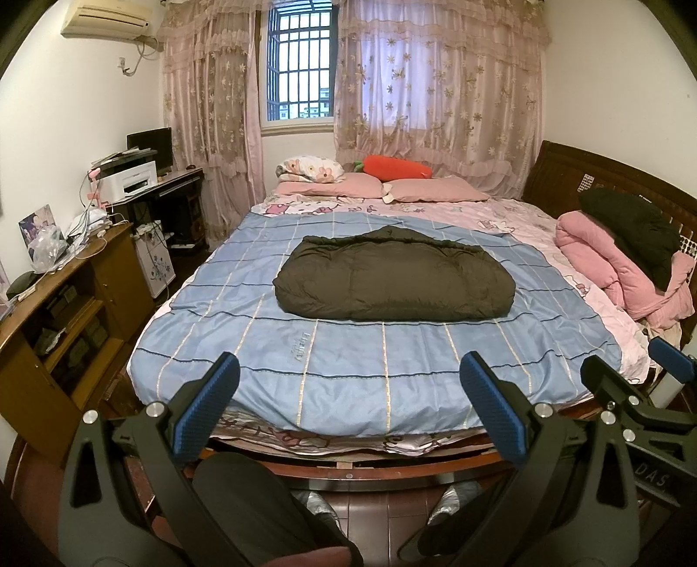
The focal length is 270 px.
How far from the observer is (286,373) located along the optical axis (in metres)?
0.48

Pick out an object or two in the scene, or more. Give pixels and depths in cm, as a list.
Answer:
- smooth blue checked bedspread (357, 371): 49.9 cm

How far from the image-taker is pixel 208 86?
1416 mm

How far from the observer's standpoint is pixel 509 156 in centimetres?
171.4

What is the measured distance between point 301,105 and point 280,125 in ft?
0.80

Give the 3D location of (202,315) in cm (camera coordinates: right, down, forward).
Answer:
(-37.9, 10.1, 61.4)

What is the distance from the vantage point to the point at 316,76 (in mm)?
1636

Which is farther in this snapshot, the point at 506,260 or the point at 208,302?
the point at 506,260

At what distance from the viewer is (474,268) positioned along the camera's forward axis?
686mm

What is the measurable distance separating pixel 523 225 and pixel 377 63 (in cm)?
144.0

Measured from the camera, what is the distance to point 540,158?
1.66 metres

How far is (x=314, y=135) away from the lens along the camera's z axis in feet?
5.84

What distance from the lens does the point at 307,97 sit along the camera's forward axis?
172.9 centimetres

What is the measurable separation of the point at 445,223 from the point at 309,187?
0.84 meters

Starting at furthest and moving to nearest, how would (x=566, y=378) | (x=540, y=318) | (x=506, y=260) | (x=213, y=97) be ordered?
(x=213, y=97) → (x=506, y=260) → (x=540, y=318) → (x=566, y=378)

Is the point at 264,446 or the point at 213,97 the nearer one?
the point at 264,446

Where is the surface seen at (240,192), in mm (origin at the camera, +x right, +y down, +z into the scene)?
(-829, -640, 1856)

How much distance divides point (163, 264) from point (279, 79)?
1637 mm
